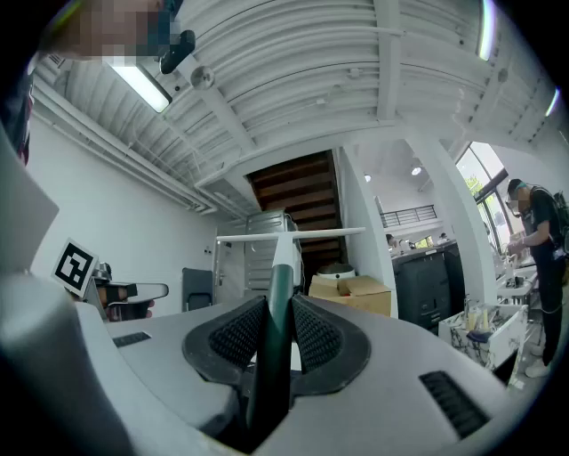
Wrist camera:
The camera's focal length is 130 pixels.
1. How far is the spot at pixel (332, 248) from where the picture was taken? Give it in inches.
102.5 in
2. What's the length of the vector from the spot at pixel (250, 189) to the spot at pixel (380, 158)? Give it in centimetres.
368.2 cm
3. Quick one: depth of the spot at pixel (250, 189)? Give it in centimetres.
206.7 cm
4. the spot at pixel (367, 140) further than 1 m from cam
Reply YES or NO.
YES
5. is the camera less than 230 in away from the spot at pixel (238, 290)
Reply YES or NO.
YES
